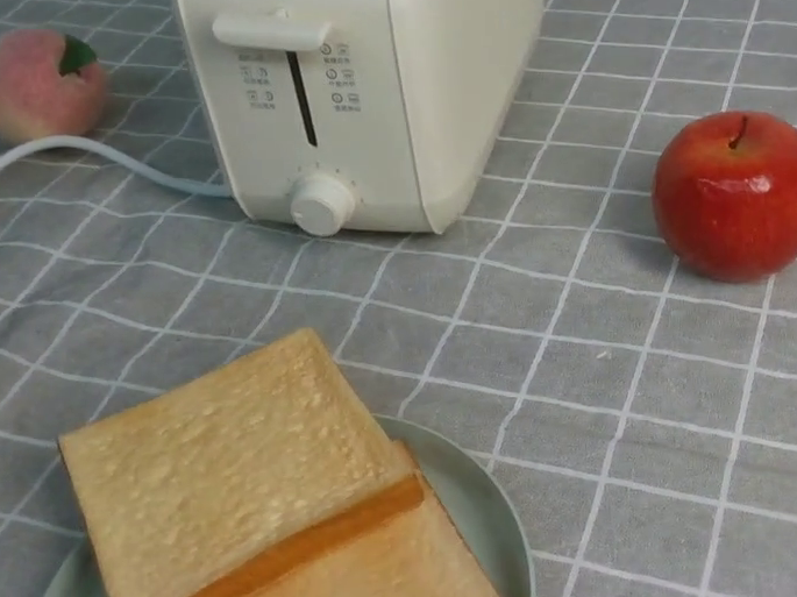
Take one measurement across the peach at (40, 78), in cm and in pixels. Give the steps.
Real span ≈ 6.9 cm
Endpoints: (40, 28), (40, 136)
Span in the image = 136 − 28 = 108 px
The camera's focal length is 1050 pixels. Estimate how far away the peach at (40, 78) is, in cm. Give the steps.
Distance = focal length × real span ÷ span in the image = 1050 × 6.9 ÷ 108 = 67.1 cm
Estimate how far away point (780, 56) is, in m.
0.675
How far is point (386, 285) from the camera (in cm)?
54.4
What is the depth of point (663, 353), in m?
0.489
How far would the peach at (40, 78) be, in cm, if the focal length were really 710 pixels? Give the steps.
Distance = focal length × real span ÷ span in the image = 710 × 6.9 ÷ 108 = 45.4 cm
